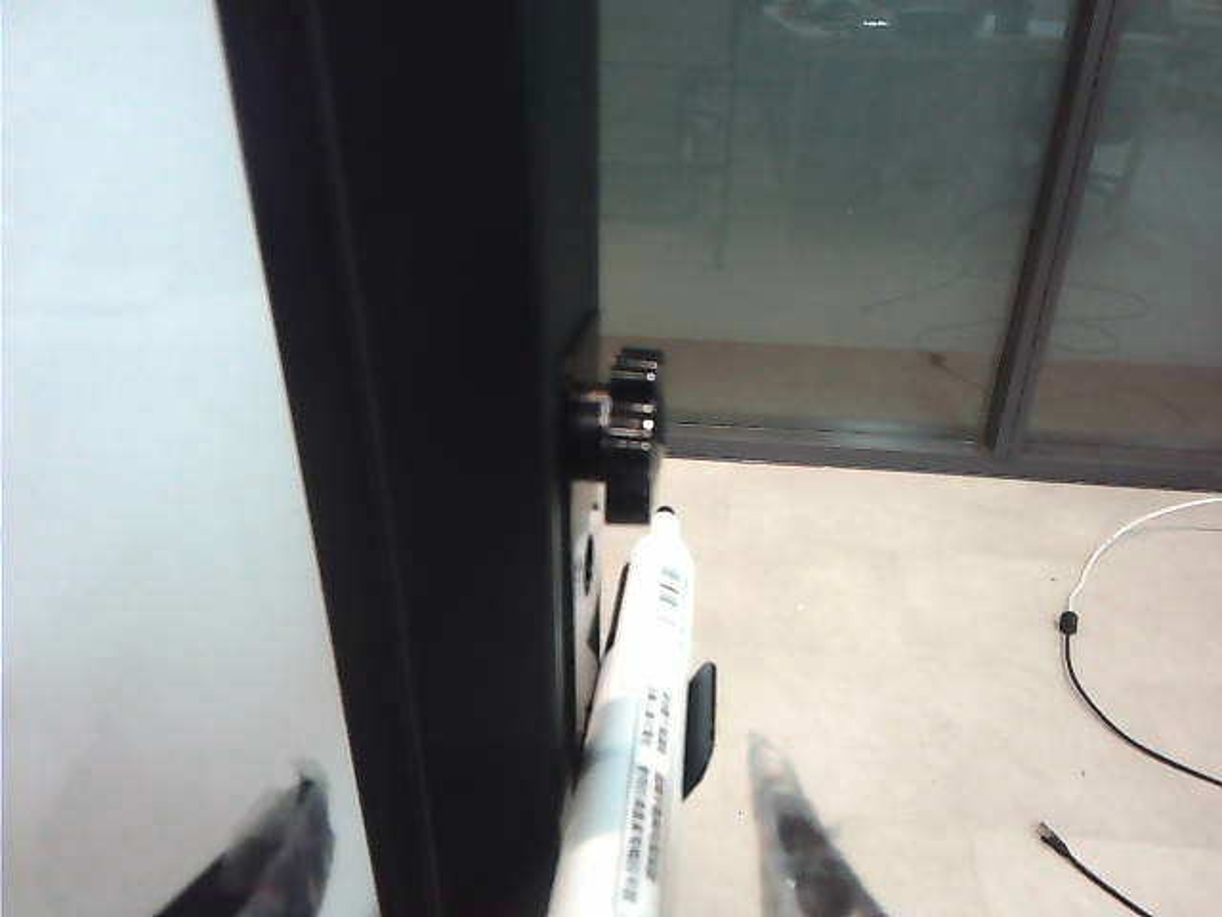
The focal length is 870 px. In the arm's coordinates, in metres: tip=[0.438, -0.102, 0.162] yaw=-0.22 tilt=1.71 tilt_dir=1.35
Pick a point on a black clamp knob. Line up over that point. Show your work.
Black clamp knob: pixel (623, 409)
Going straight down, the gripper lands at: (541, 878)
Offset right in the picture: about 0.008 m
Offset up in the picture: about 0.020 m
Picture right, in the arm's axes = (cos(yaw), sin(yaw)) = (cos(-0.22), sin(-0.22)) = (0.976, -0.218)
Picture up, in the arm's axes = (-sin(yaw), cos(yaw)) = (0.218, 0.976)
Move = offset right * picture right + offset up * picture up = 0.008 * (0.976, -0.218) + 0.020 * (0.218, 0.976) = (0.012, 0.018) m
New position = tip + move = (0.438, -0.102) + (0.012, 0.018) = (0.450, -0.084) m
Distance to move = sqrt(0.012^2 + 0.018^2) = 0.022 m
Lined up before the move (within 0.02 m)? 0.022 >= 0.02, so no
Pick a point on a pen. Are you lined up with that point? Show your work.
Pen: pixel (642, 709)
Going straight down, the gripper lands at: (541, 878)
Offset right in the picture: about 0.011 m
Offset up in the picture: about 0.027 m
Picture right, in the arm's axes = (cos(yaw), sin(yaw)) = (cos(-0.22), sin(-0.22)) = (0.976, -0.218)
Picture up, in the arm's axes = (-sin(yaw), cos(yaw)) = (0.218, 0.976)
Move = offset right * picture right + offset up * picture up = 0.011 * (0.976, -0.218) + 0.027 * (0.218, 0.976) = (0.017, 0.024) m
New position = tip + move = (0.438, -0.102) + (0.017, 0.024) = (0.455, -0.078) m
Distance to move = sqrt(0.017^2 + 0.024^2) = 0.029 m
Lined up (within 0.02 m)? 0.029 >= 0.02, so no
